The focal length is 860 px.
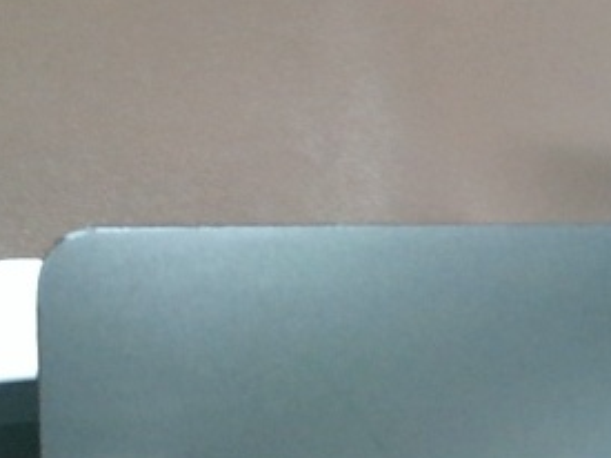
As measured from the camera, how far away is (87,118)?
0.231 meters

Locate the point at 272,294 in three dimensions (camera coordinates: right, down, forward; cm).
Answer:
(-0.6, 1.2, 16.1)

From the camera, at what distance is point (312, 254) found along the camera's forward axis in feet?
0.540

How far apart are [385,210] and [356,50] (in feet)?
0.176

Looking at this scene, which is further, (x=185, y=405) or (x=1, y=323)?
(x=1, y=323)

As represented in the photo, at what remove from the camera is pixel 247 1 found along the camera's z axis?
0.269 meters

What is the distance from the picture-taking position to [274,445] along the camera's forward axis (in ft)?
0.528

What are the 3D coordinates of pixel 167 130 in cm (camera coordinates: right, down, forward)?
(-3.8, -2.7, 24.2)

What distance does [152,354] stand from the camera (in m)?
0.151

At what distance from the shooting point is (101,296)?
0.482 feet

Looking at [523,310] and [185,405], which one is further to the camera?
[523,310]

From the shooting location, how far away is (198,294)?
0.155 m

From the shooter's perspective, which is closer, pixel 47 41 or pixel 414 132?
pixel 47 41

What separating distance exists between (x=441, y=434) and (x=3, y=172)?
124mm

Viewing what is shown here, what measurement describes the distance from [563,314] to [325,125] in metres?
0.105

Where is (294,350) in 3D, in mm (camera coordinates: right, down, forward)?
(-2, 23, 163)

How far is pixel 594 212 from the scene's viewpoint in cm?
31.7

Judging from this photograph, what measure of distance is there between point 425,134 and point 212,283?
14.9 cm

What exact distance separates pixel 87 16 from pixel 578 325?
0.152 metres

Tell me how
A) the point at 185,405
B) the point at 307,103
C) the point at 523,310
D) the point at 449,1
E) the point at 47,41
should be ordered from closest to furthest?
the point at 185,405 → the point at 523,310 → the point at 47,41 → the point at 307,103 → the point at 449,1

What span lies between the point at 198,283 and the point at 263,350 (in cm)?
1.8

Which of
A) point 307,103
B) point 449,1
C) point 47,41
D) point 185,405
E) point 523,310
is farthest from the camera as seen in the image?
point 449,1

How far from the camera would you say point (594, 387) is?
0.647 ft
